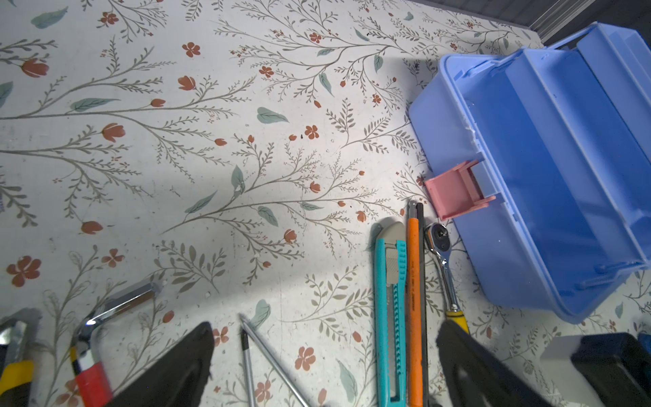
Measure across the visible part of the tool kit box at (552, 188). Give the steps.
True span ~ 26.1 cm
Edge pixels: (522, 48), (581, 321)
Span in the image = sqrt((581 - 522)**2 + (321 - 48)**2) = 279 px
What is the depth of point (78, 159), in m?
0.175
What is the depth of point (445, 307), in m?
0.240
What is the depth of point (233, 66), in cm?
24.2
